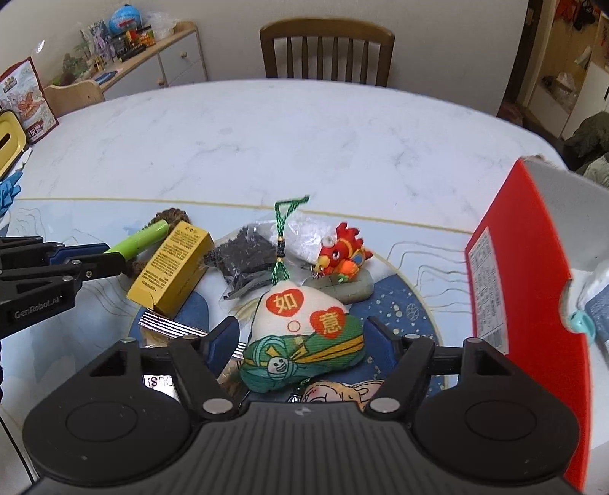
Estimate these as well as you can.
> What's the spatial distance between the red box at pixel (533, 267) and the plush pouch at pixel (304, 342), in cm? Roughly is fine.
Looks like 14 centimeters.
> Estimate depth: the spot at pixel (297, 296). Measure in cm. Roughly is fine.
About 17 centimeters from the camera.
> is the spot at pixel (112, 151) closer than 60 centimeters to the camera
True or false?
true
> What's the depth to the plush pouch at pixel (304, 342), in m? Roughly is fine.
Maybe 0.15 meters.
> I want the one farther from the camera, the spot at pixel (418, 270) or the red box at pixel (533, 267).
I think the spot at pixel (418, 270).
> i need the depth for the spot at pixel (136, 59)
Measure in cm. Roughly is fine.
The spot at pixel (136, 59) sits about 60 centimeters away.
